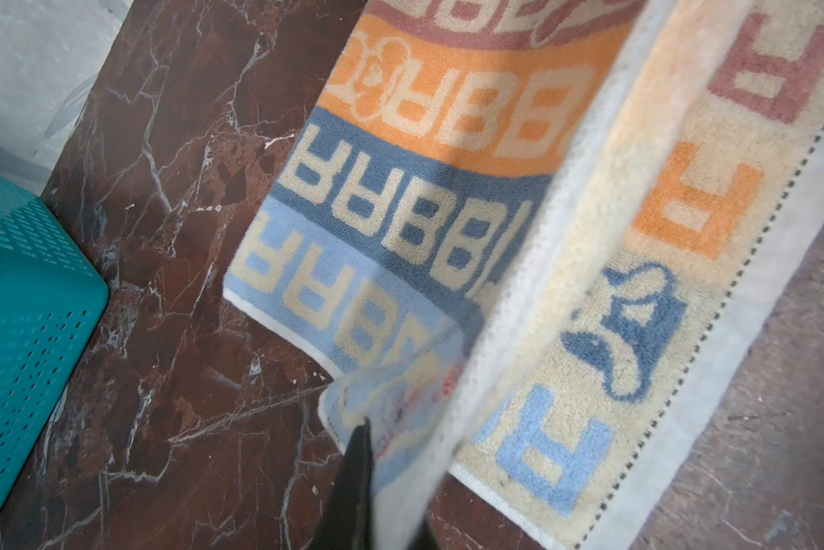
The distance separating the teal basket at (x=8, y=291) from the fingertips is 27.4 cm.
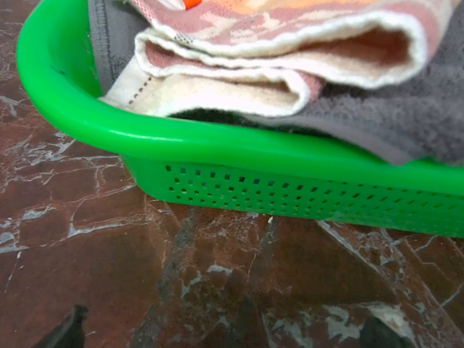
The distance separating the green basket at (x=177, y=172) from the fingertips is 7.1 cm.
